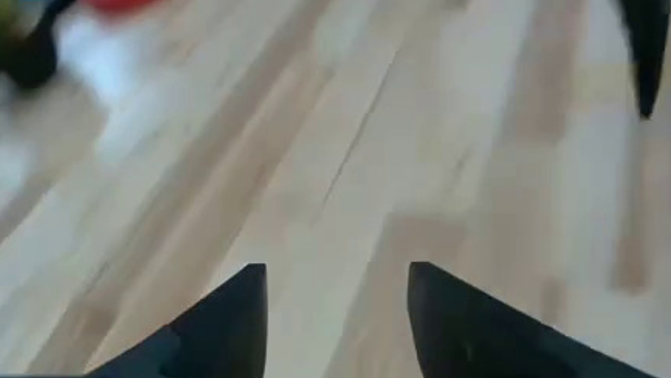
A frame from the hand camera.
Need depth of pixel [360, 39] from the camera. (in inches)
17.7in
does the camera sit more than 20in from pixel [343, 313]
nope
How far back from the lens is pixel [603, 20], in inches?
16.1in
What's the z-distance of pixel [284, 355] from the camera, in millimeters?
257mm
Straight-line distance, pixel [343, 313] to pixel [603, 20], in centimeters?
31.7cm
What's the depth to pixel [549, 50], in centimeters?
39.4cm
